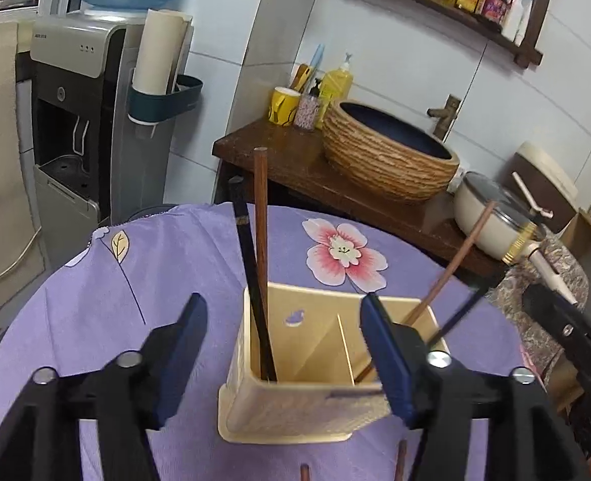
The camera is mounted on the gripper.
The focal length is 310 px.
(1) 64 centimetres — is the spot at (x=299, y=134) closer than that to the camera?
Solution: no
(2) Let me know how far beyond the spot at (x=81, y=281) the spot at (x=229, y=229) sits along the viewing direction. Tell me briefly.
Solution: Around 14.8 centimetres, I think.
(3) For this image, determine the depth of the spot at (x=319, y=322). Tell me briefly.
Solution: 22.2 centimetres or so.
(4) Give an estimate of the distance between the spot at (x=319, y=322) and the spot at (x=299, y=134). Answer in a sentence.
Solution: The distance is about 76.8 centimetres.
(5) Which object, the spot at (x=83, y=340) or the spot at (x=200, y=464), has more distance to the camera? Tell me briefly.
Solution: The spot at (x=83, y=340).
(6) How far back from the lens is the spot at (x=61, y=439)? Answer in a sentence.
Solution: The camera is 4.7 centimetres from the spot at (x=61, y=439).
